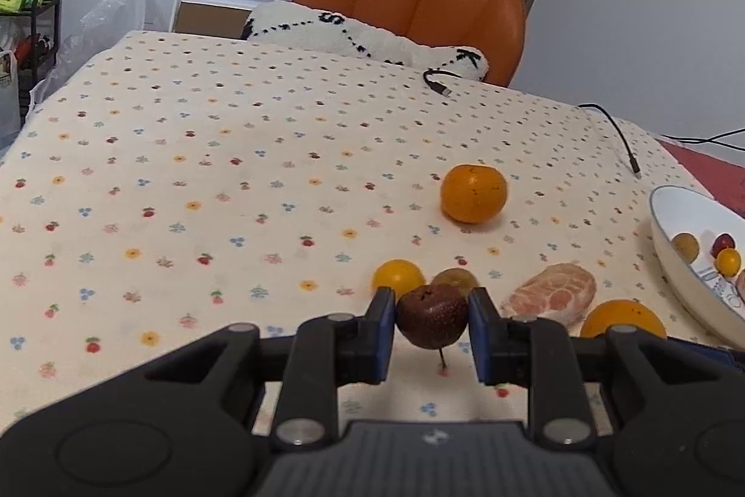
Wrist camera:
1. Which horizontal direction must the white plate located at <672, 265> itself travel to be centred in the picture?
left
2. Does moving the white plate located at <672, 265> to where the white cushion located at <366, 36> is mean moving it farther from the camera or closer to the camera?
farther
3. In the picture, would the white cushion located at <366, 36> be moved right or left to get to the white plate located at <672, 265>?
right
